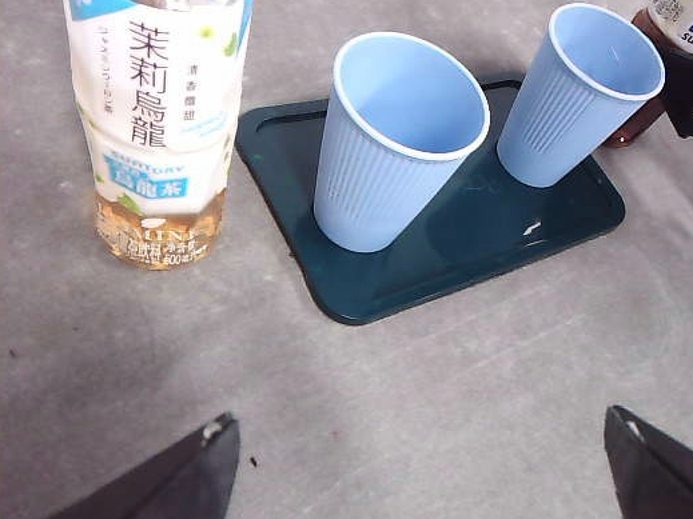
Input: Does the tray at (387, 290) appear on the left or right relative to the tool tip?
A. right
B. left
Output: B
Input: Along the line the hand is pointing, how far ahead of the fingertips does the tray at (387, 290) lie?
A. 34.2 centimetres
B. 48.1 centimetres
C. 24.3 centimetres
Output: C
